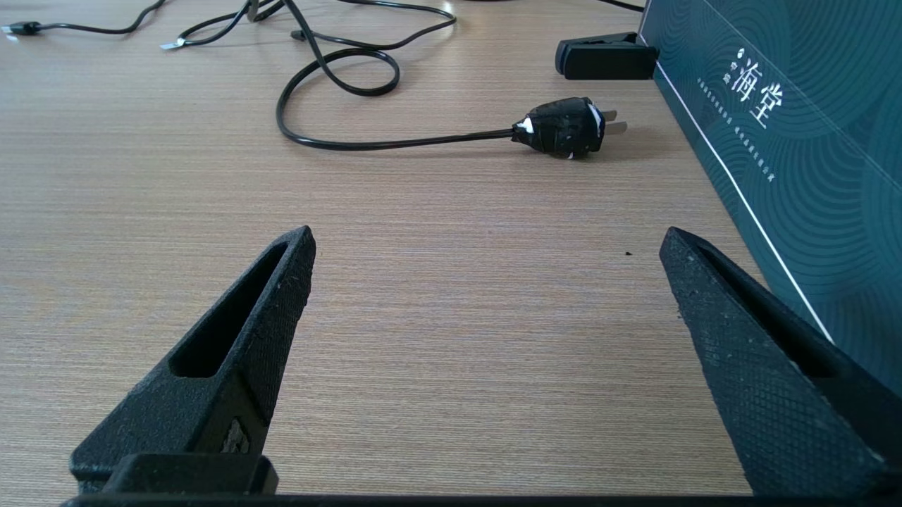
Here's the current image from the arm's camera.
### Because of the dark patterned board at column 778, row 72, which side of the frame is the risky lane, left or right?
right

### Which side border of the image, left or right, has less space between it and the dark patterned board at column 778, row 72?
right

